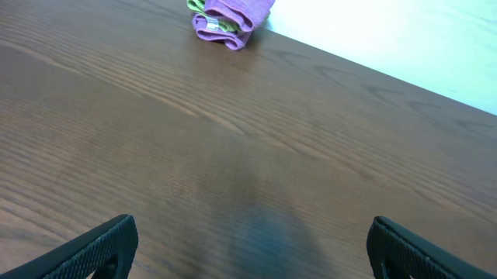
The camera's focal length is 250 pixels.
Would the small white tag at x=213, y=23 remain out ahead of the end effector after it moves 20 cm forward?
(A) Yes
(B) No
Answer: (A)
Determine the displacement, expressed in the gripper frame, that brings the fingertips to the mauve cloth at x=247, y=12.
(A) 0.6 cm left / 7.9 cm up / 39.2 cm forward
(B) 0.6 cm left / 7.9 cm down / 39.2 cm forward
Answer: (A)
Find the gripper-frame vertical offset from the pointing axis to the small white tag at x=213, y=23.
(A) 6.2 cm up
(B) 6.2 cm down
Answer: (A)
